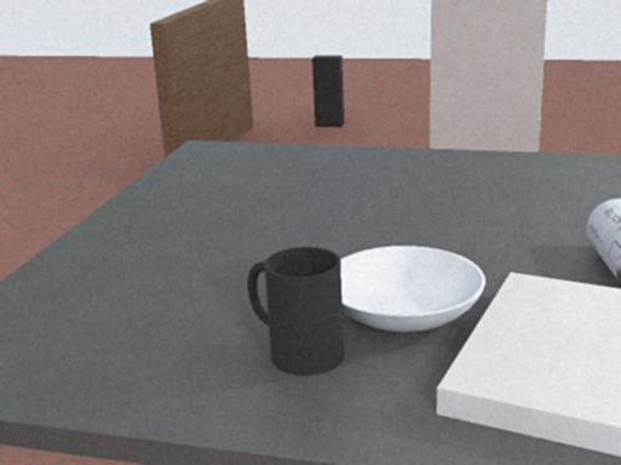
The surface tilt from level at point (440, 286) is 35 degrees.
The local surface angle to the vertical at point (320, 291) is 0 degrees.
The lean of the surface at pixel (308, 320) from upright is 0 degrees.
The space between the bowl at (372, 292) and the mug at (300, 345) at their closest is 1.1cm.
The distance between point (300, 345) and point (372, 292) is 17.3cm.
